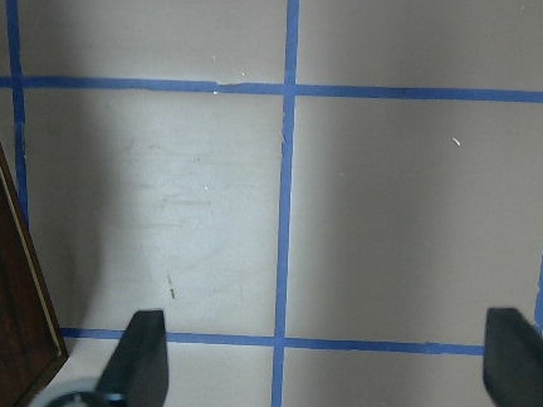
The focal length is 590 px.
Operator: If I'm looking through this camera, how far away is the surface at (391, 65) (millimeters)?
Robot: About 489 mm.
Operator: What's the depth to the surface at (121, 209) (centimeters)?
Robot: About 53.2 cm.
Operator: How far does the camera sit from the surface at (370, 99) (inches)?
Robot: About 19.6 in.
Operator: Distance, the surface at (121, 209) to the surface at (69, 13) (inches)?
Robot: About 6.8 in.
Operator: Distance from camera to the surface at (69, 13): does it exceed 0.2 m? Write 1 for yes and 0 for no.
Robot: 1
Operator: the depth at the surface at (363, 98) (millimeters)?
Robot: About 497 mm.
